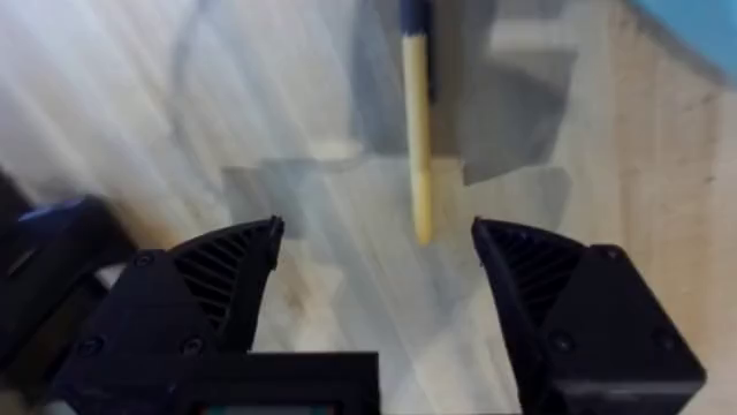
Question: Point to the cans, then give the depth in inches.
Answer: I can't tell, because I don't see any cans.

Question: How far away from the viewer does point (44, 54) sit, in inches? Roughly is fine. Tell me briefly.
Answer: Close to 8 inches.

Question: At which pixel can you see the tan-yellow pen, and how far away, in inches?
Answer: (417, 138), 8 inches

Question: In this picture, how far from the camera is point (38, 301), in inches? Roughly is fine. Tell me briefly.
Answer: Approximately 8 inches.

